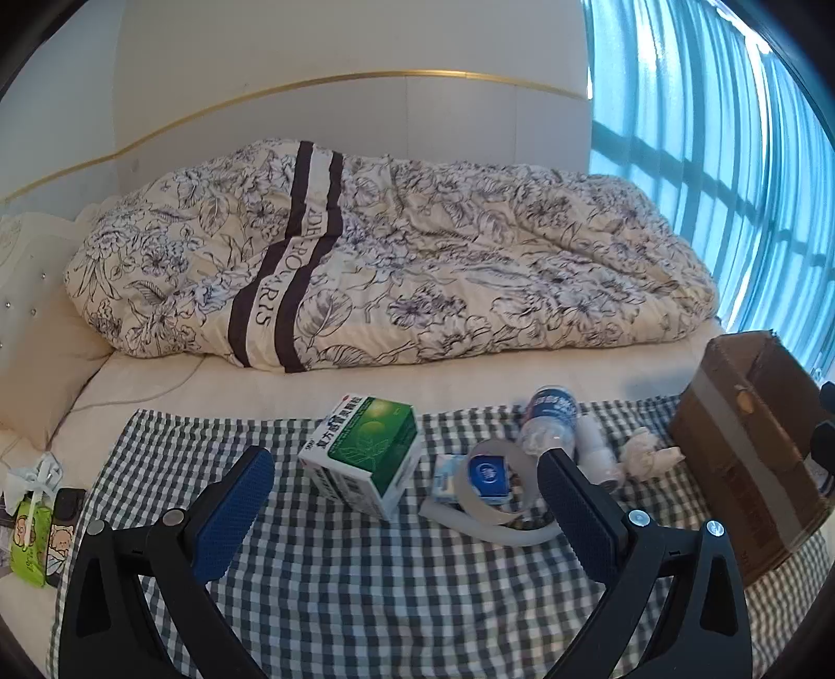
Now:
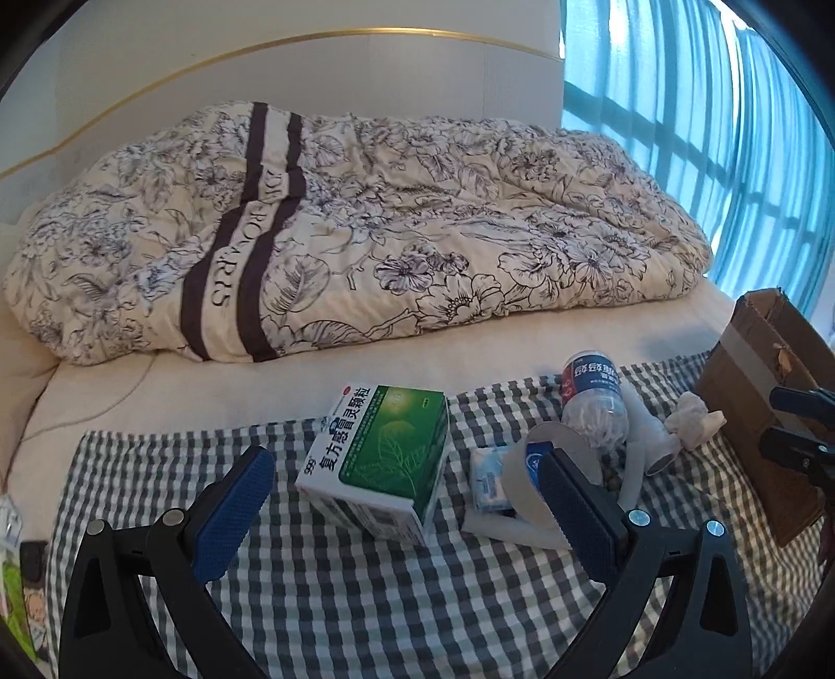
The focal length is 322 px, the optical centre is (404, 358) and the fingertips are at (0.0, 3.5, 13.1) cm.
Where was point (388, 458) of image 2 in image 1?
[362, 445]
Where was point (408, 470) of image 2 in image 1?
[373, 453]
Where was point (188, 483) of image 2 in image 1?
[220, 456]
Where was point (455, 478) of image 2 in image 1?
[422, 475]
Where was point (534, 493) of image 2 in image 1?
[476, 493]
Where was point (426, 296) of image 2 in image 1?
[426, 332]
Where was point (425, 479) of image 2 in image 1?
[390, 467]
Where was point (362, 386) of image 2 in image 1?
[357, 396]
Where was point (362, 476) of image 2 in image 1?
[343, 454]
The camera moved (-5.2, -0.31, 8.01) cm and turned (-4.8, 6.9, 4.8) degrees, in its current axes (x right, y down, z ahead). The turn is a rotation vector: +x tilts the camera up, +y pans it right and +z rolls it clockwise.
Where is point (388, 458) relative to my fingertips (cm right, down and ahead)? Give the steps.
Match in image 1: (362, 445)
Lens distortion: small
With the camera's turn undone = (362, 445) rotated by (4.8, -6.9, -4.8) degrees = (329, 423)
Shift in x = 329 - 388 = -59 px
Pixels from centre = 329 - 404 = -75 px
Depth = (focal length * move right - pixels from centre * move ahead) / shift = (322 * (-5.2) - (-75) * 8.01) / (-59) = (-1674.4 - (-600.75)) / (-59) = -1073.65 / (-59) = 18.2 cm
Right of the camera: about -0.9 cm
Down from the camera: about 5.8 cm
From the fingertips = (right, down, depth) - fingertips = (-0.9, 5.8, 18.2) - (0.0, 3.5, 13.1) = (-0.9, 2.3, 5.1) cm
Between the fingers? no
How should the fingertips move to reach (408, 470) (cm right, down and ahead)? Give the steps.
Match in image 1: (373, 453)
Lens distortion: small
With the camera's turn undone = (373, 453) rotated by (4.8, -6.9, -4.8) degrees = (341, 430)
Shift in x = 341 - 408 = -67 px
Pixels from centre = 341 - 404 = -63 px
Depth = (focal length * move right - pixels from centre * move ahead) / shift = (322 * (-5.2) - (-63) * 8.01) / (-67) = (-1674.4 - (-504.63)) / (-67) = -1169.77 / (-67) = 17.5 cm
Right of the camera: about 0.2 cm
Down from the camera: about 6.4 cm
From the fingertips = (right, down, depth) - fingertips = (0.2, 6.4, 17.5) - (0.0, 3.5, 13.1) = (0.2, 2.9, 4.4) cm
Between the fingers? no
